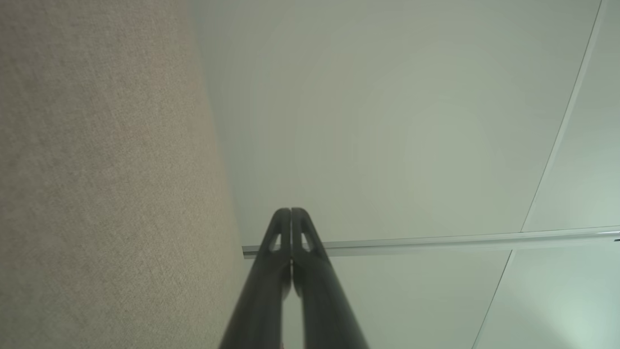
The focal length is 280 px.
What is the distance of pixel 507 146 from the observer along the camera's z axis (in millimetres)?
793

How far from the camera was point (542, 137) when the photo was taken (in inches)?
30.52

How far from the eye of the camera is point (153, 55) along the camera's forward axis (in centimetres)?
26.4

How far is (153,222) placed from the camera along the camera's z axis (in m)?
0.234

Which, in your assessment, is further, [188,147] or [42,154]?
[188,147]

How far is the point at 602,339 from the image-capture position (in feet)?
3.601

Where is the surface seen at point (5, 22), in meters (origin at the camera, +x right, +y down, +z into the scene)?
(-0.149, -0.076, 0.125)

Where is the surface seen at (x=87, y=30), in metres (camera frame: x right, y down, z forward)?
(-0.150, -0.098, 0.180)

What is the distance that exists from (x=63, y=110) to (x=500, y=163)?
961 millimetres

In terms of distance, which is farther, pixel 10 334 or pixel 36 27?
pixel 36 27

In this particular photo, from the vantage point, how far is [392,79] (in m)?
0.731

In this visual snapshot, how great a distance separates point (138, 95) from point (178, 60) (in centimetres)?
11.7

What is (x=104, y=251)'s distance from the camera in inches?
6.93

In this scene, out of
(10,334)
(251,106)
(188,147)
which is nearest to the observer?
(10,334)

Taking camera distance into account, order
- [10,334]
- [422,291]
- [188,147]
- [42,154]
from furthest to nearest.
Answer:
[422,291]
[188,147]
[42,154]
[10,334]

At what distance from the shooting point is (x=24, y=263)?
12.5 cm

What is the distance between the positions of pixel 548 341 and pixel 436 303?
24.22 inches

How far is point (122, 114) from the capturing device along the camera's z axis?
20.8 cm

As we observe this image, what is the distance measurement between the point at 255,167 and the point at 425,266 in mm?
697

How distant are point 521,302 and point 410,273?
0.479m

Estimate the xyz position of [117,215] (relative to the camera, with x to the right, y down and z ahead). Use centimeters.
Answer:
(-14.1, 3.0, 19.2)

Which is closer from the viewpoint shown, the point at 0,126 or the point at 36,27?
the point at 0,126

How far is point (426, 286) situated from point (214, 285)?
92.0cm
